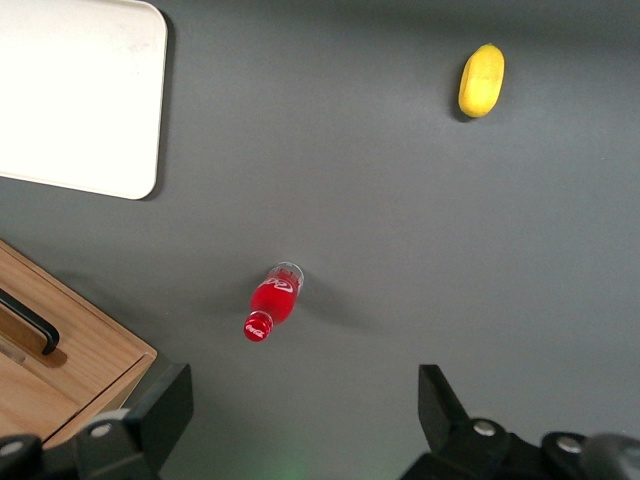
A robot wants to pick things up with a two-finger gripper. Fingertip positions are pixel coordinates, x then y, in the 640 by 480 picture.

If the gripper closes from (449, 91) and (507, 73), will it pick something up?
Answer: Yes

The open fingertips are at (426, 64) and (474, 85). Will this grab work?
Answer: No

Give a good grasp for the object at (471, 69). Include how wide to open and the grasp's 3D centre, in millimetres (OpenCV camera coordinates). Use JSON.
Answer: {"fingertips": [[453, 77], [502, 87]], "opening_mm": 67, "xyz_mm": [204, -210, 509]}

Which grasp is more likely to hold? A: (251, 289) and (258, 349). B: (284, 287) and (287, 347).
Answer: A

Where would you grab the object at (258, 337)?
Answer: [[242, 308], [282, 328]]

